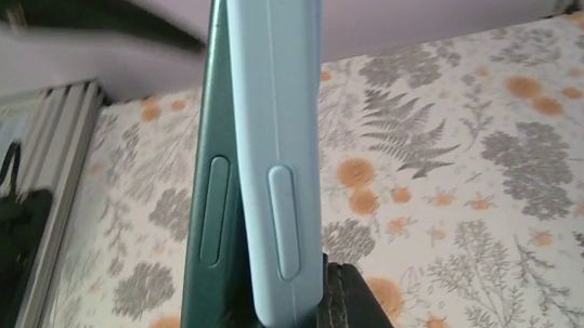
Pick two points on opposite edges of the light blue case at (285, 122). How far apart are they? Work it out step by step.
True size ~ 1.1 cm
Edges: (235, 124), (316, 121)
Apparent size = sqrt((316 - 235)**2 + (124 - 121)**2) = 81 px
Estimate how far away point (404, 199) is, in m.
0.48
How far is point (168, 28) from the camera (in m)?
0.13
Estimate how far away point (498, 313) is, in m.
0.39
